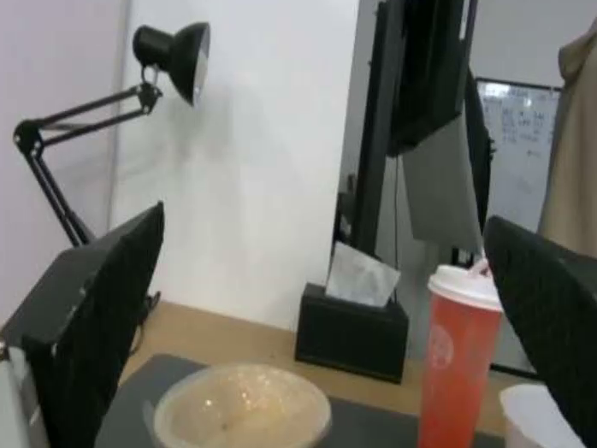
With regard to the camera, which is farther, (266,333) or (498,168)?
(498,168)

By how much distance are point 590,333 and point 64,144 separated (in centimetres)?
104.8

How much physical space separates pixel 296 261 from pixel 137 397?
45.8 cm

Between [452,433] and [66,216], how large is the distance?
2.350 feet

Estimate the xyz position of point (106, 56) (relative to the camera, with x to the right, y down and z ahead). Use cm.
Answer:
(-43.6, -28.5, 93.2)

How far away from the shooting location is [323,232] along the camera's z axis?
92.5 centimetres

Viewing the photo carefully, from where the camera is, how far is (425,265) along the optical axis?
2.823 m

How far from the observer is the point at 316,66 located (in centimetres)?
92.0

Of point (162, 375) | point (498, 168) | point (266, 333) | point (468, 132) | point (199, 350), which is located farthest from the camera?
point (498, 168)

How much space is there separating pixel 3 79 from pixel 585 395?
117.8cm

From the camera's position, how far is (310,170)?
0.925m

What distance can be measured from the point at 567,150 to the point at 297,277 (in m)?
0.977

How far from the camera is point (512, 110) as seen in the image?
2.641 metres

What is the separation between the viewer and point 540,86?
2620 millimetres

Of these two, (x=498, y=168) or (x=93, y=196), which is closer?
(x=93, y=196)

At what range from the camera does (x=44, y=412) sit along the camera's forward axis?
3.05 inches

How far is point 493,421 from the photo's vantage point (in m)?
0.679

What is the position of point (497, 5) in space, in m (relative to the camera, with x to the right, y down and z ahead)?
(1.260, -1.040, 2.657)

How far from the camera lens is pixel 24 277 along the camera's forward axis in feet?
3.130

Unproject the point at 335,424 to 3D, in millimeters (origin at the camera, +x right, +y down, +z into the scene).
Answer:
(52, 210, 578)

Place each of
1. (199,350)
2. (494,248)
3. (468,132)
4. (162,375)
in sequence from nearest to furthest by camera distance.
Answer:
(494,248) → (162,375) → (199,350) → (468,132)

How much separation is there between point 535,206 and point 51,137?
8.911 feet

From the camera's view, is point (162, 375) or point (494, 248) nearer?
point (494, 248)
